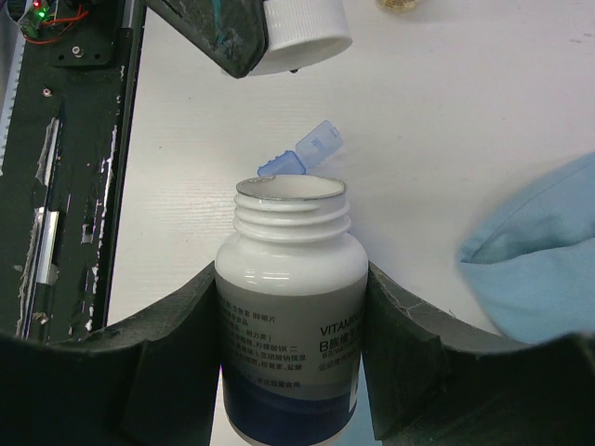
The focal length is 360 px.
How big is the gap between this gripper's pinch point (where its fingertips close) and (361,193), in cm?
20.1

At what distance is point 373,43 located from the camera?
368 mm

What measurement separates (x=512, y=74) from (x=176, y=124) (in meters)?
0.336

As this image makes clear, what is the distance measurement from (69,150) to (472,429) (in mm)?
414

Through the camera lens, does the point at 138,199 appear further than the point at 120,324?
Yes

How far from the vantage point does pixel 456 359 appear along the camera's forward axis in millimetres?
56

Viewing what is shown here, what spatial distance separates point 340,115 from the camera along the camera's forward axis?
0.353 m

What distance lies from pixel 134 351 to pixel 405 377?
0.189 feet

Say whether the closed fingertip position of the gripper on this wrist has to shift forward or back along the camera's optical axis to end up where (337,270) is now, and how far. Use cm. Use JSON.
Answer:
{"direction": "back", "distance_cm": 4.8}

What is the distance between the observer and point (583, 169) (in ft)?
1.023

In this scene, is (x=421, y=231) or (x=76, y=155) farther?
(x=76, y=155)

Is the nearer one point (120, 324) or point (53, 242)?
point (120, 324)

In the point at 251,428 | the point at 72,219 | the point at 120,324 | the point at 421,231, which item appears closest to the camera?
the point at 120,324

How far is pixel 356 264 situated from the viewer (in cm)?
10.7

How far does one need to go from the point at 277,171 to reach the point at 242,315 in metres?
0.234

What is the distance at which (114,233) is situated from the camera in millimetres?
344

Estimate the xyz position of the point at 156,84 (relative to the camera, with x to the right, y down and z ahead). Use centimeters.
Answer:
(-14.7, -14.6, 37.6)

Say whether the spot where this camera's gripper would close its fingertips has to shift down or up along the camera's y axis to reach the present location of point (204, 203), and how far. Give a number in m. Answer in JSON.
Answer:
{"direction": "up", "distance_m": 0.036}

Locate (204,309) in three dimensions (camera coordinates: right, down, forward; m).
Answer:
(-0.026, 0.024, 0.103)

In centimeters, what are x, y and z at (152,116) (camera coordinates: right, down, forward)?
(-14.7, -11.0, 36.8)

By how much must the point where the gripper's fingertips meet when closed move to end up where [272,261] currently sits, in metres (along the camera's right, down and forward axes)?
(-0.005, -0.007, -0.049)

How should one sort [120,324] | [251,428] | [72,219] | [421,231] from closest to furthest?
[120,324] < [251,428] < [421,231] < [72,219]

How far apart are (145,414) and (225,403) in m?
0.062

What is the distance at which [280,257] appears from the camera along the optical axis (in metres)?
0.101

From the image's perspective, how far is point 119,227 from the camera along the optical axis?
1.133 feet

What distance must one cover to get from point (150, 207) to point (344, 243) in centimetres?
28.6

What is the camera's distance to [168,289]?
0.329 metres
